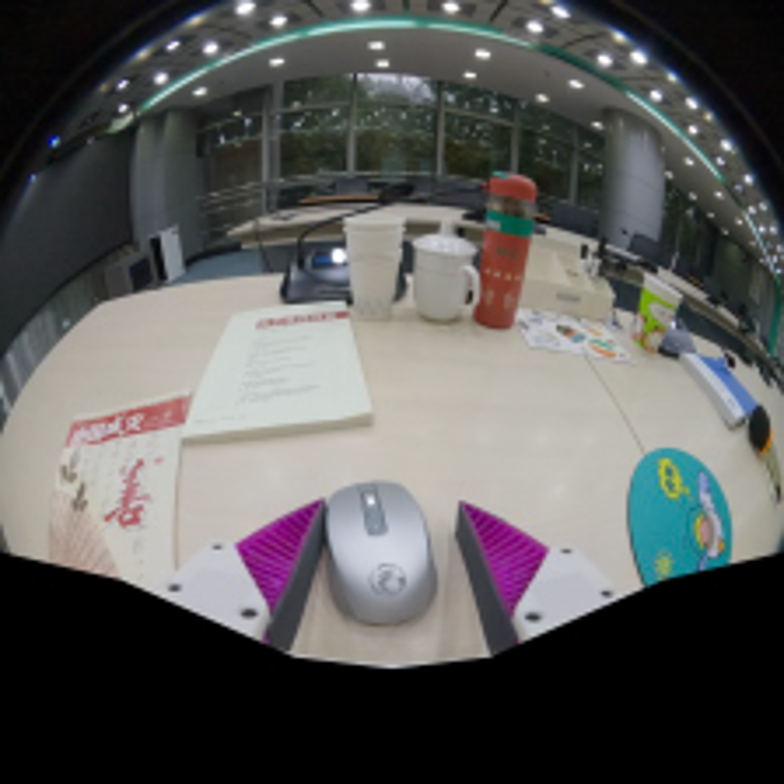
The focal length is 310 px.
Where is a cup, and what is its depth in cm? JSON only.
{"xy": [372, 243], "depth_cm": 34.5}
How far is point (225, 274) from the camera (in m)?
3.050
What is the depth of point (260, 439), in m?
0.248
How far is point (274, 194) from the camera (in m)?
3.896
